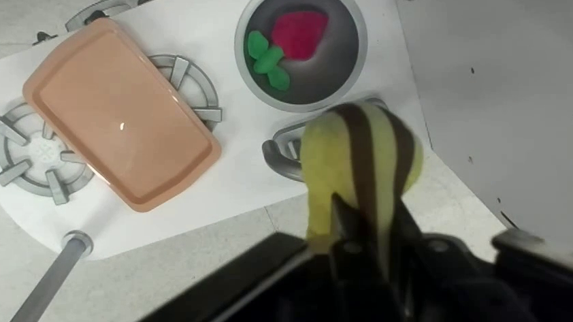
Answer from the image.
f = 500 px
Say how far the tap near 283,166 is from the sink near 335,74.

18.8 centimetres

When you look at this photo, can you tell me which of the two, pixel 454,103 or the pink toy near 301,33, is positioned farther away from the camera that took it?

the pink toy near 301,33

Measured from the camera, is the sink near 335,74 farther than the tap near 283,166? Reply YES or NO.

YES

